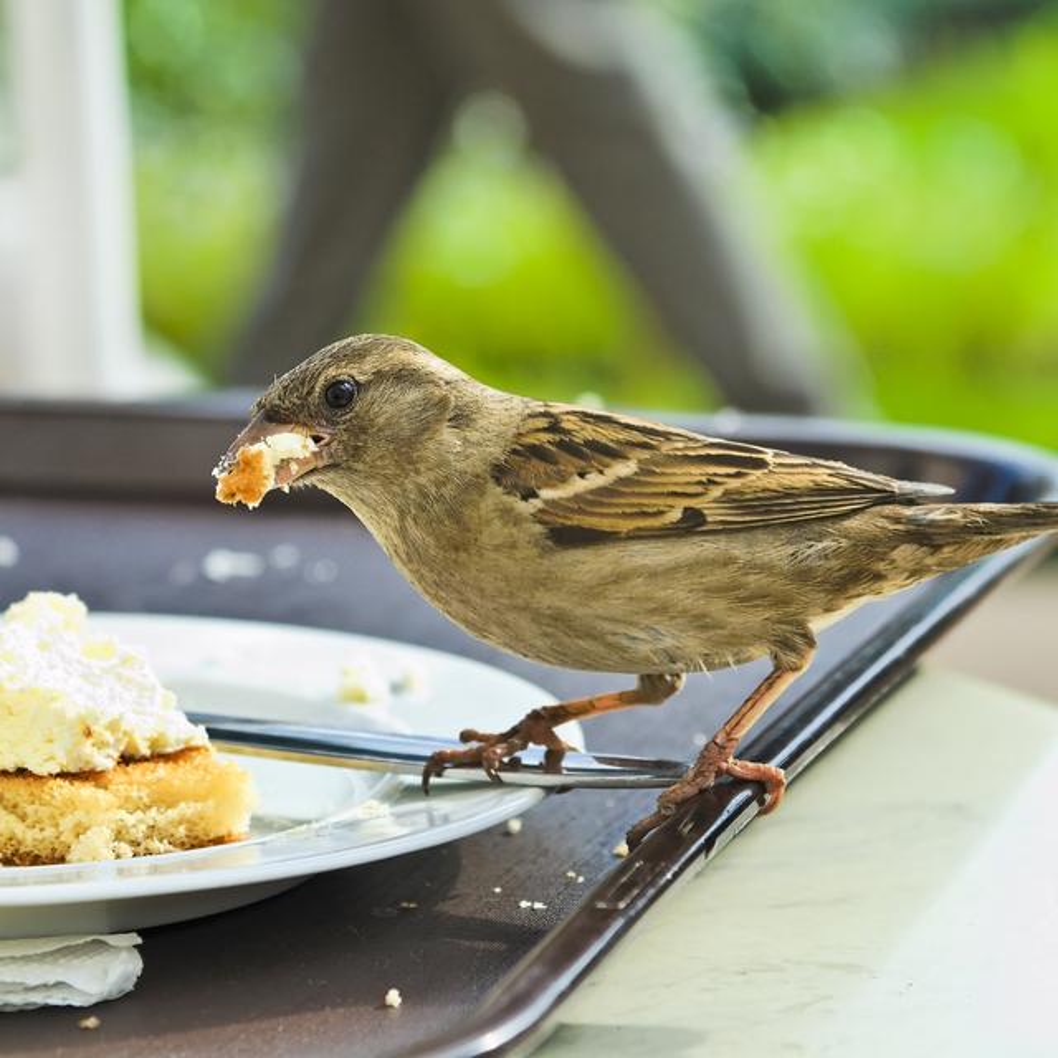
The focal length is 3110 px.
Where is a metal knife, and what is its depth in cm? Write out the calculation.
Pixel: (417, 752)
Edge pixels: (189, 718), (675, 777)
Span in pixels = √((675 - 189)² + (777 - 718)²) = 490 px
True span ≈ 8.3 cm
Distance = focal length × true span / span in pixels = 3110 × 8.3 / 490 = 52.7 cm
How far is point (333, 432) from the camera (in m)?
0.540
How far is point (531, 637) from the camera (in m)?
0.531
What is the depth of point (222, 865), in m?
0.469
